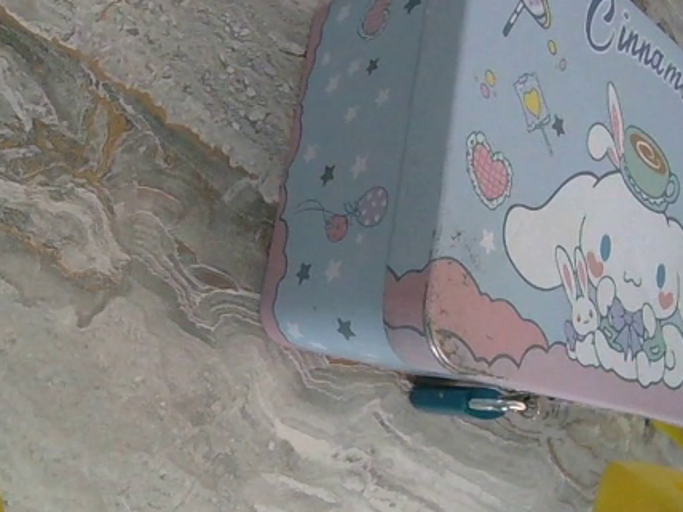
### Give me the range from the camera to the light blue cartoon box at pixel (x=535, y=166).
171 millimeters

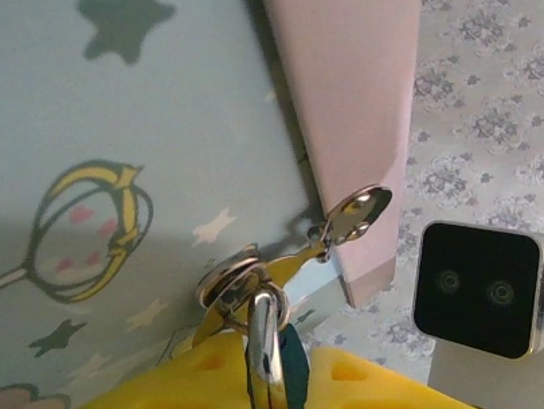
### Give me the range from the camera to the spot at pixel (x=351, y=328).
649 millimeters

